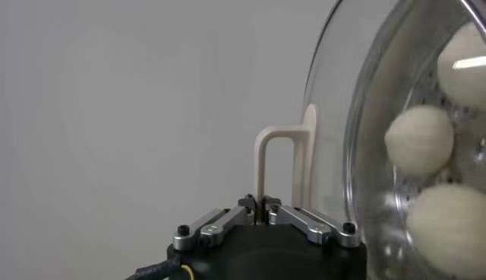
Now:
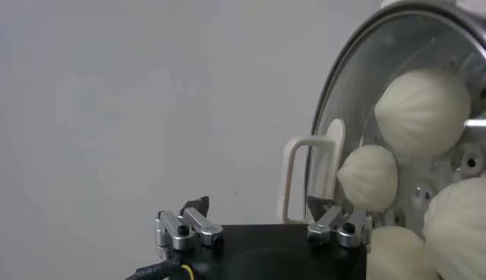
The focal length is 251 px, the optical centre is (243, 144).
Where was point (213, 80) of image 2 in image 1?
[245, 49]
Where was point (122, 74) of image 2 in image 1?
[156, 43]
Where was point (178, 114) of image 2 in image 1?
[209, 84]
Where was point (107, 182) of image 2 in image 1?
[139, 150]
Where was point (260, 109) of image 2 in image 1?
[293, 80]
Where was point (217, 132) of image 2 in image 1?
[248, 102]
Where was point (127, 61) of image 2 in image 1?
[160, 29]
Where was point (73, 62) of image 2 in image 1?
[108, 31]
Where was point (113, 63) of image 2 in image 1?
[147, 32]
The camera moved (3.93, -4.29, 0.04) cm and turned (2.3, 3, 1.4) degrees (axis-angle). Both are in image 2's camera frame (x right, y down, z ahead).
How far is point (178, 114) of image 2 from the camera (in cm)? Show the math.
Match in image 1: (209, 84)
Lens distortion: small
Without the rotation = (209, 84) rotated by (-2.3, -3, -1.4) degrees = (195, 95)
Parallax in y = 95 − 114 = -19 px
Pixels from centre = 95 − 144 = -49 px
Depth = (focal length × move down − pixels from centre × move ahead) ÷ parallax = (251 × (-4.29) − (-49) × 0.04) ÷ (-19) = (-1076.79 − (-1.96)) ÷ (-19) = -1074.83 ÷ (-19) = 56.6 cm
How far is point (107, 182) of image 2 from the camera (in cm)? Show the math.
Match in image 1: (139, 150)
Lens distortion: small
Without the rotation = (139, 150) rotated by (-2.3, -3, -1.4) degrees = (123, 163)
Parallax in y = 163 − 182 = -19 px
Pixels from centre = 163 − 144 = 19 px
Depth = (focal length × move down − pixels from centre × move ahead) ÷ parallax = (251 × (-4.29) − 19 × 0.04) ÷ (-19) = (-1076.79 − 0.76) ÷ (-19) = -1077.55 ÷ (-19) = 56.7 cm
